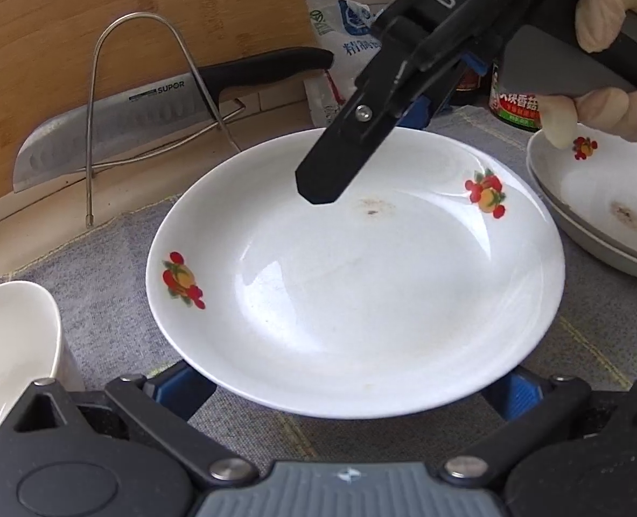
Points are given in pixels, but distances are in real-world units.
Point (453, 424) and point (147, 189) sit about 30 cm from each other.
Relative to the camera, point (165, 348) sits at a depth of 21 cm.
From where the picture was taken, point (526, 7) is about 12 cm away.
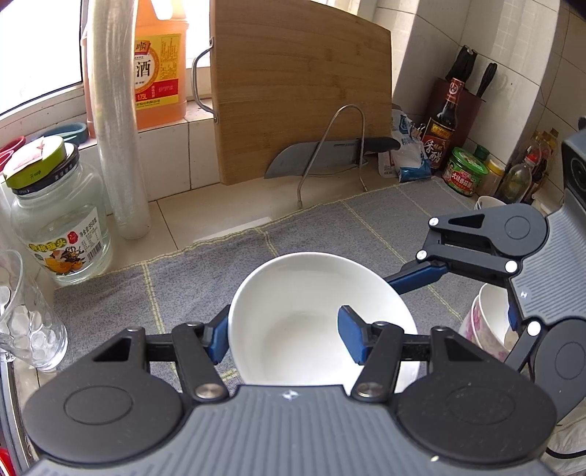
Point (308, 22) and point (359, 318) sit about 37 cm from each other.
Relative to the camera, point (468, 98) sits at a depth of 48 cm.
From where the picture was taken, point (213, 103) is about 27 cm away.
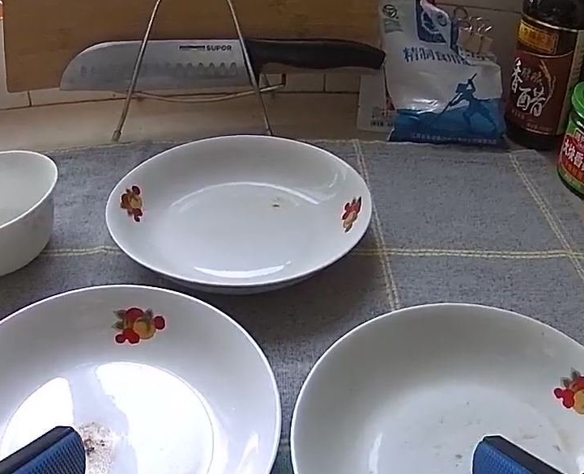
Point (414, 228) and point (385, 99) sit about 19 cm from each other.
Relative to the camera, point (344, 45) sits at a depth of 54 cm.
From where the picture was taken, point (427, 285) is about 40 cm away.
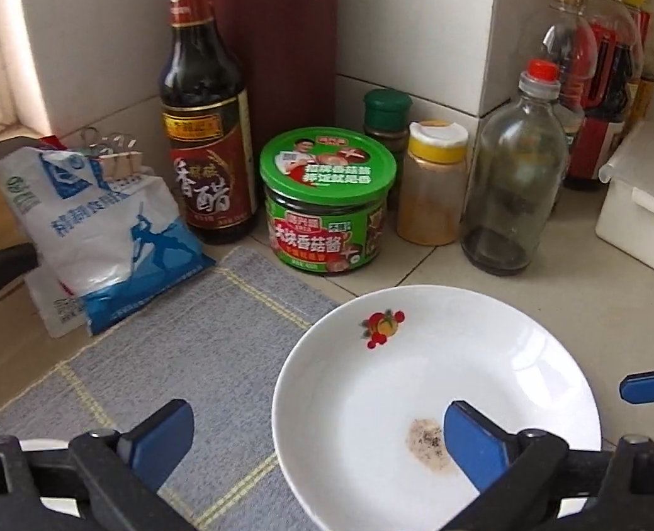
Point (230, 46) and point (175, 80) sit about 6 cm from each other.
Relative to the camera, point (267, 183) sits at a depth of 34 cm.
From where the picture was taken, point (278, 104) is about 38 cm away.
